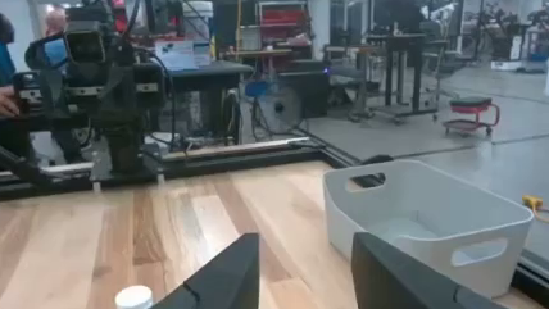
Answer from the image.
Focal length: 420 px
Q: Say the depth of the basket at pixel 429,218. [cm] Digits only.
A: 52.1
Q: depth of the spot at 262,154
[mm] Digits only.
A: 828
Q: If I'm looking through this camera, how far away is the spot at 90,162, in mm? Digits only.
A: 768
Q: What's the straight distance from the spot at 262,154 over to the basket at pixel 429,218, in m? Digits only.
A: 0.386
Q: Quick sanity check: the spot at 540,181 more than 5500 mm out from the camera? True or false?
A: false
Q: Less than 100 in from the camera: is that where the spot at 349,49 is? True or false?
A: false
